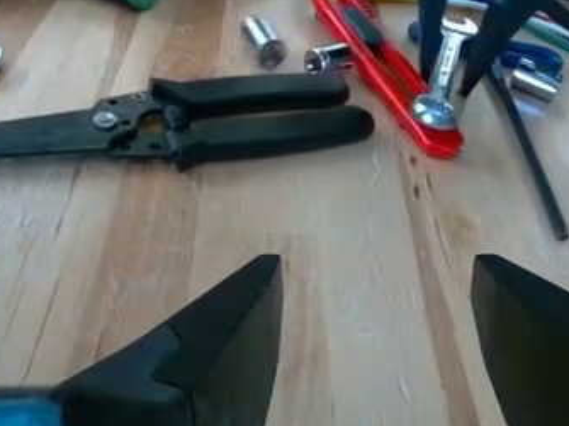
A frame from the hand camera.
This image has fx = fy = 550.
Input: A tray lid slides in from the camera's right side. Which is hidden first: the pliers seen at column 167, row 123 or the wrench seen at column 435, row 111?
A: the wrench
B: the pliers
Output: A
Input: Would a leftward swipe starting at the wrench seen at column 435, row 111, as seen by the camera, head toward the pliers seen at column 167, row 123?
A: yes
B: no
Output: A
